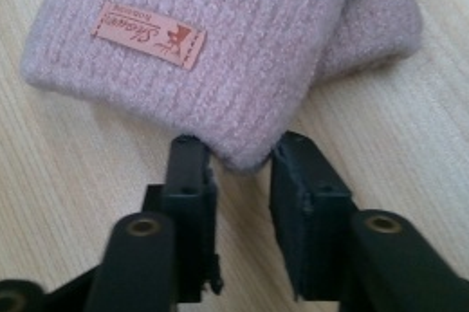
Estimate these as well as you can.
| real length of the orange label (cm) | 3 |
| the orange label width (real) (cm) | 1 |
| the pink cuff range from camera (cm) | 10 |
